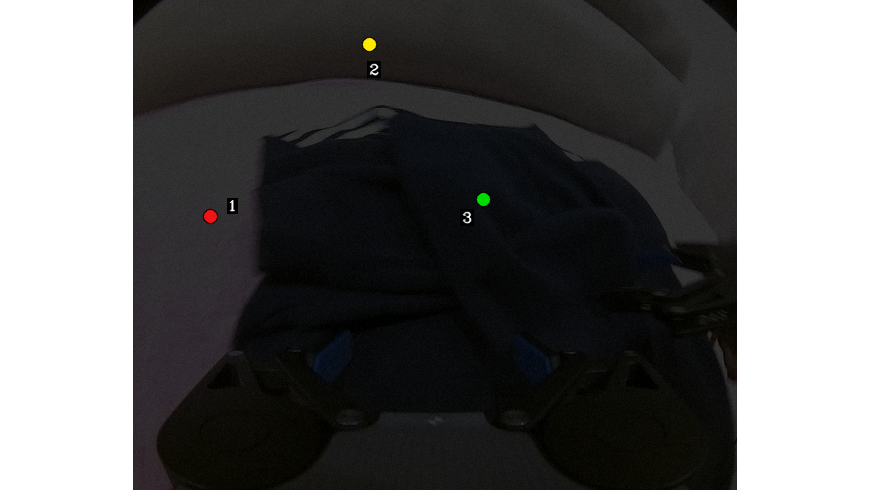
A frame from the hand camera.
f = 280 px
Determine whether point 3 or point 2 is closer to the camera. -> point 3
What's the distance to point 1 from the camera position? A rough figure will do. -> roughly 19 centimeters
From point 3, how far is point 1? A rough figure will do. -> roughly 23 centimeters
